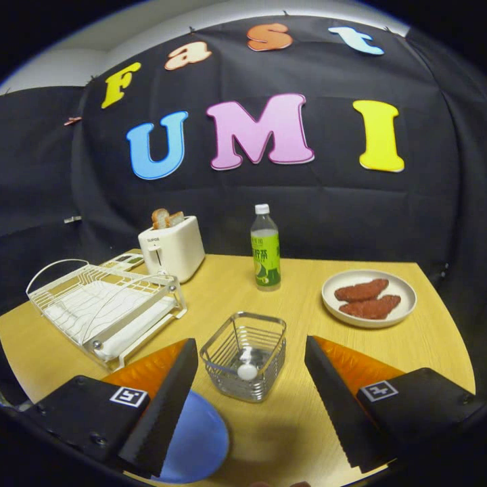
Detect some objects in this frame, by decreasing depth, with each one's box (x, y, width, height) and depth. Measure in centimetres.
blue letter: [126, 111, 62, 69]; 75.2 cm
pink letter: [207, 93, 108, 77]; 58.1 cm
yellow letter: [353, 100, 51, 72]; 55.6 cm
white toaster: [139, 216, 66, 67]; 54.0 cm
green plastic bottle: [250, 204, 31, 87]; 46.1 cm
white dish rack: [26, 259, 161, 112]; 42.5 cm
white bowl: [322, 269, 95, 59]; 41.6 cm

